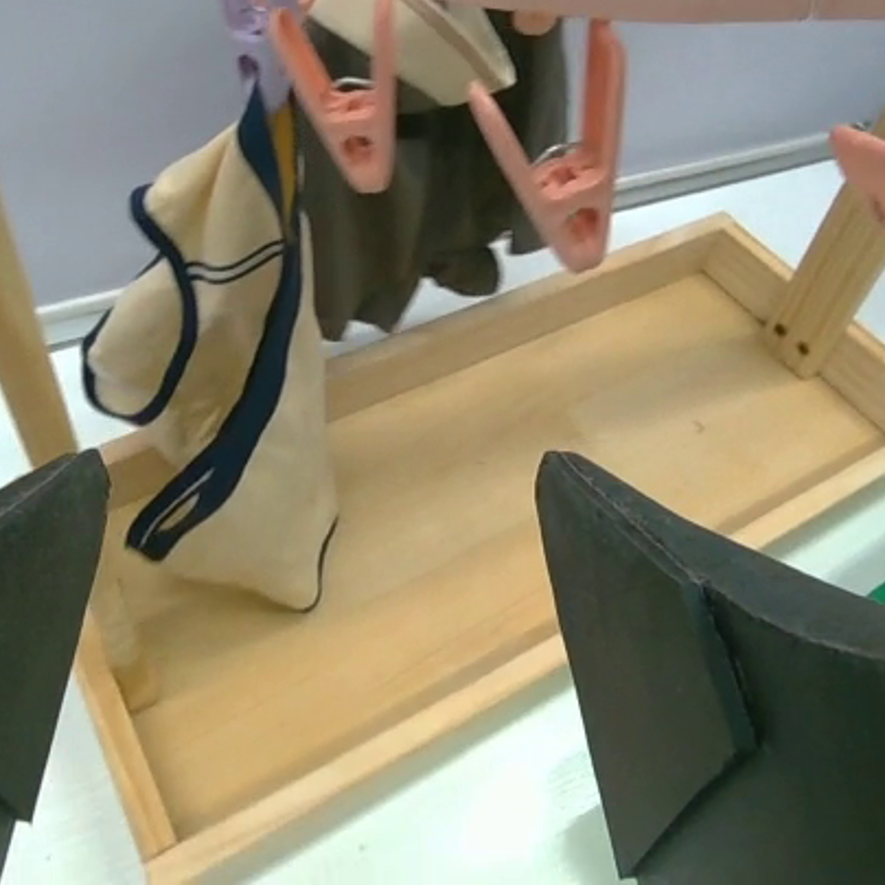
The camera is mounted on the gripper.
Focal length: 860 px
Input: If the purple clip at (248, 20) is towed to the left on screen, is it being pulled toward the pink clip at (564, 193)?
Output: no
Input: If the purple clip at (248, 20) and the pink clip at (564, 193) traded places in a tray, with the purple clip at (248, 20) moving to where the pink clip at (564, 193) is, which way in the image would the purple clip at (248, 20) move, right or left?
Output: right
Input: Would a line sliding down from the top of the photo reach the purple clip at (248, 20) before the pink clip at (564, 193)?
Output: yes
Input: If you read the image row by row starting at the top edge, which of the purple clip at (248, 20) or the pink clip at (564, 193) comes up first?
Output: the purple clip
